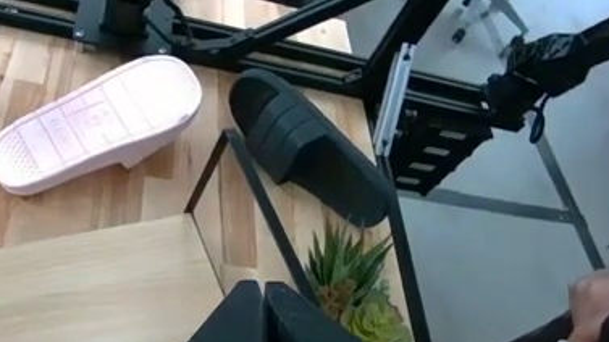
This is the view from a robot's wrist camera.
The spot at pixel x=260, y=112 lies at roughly 62.3 cm from the camera.
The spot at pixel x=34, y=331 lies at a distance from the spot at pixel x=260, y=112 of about 34.7 cm.
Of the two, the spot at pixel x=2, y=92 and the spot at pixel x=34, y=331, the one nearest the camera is the spot at pixel x=34, y=331.
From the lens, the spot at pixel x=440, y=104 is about 87.1 cm away.
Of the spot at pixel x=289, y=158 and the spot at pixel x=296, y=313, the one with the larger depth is the spot at pixel x=289, y=158.
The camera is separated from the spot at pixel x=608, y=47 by 74.5 cm.
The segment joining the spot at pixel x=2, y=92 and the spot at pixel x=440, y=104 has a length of 63.3 cm.
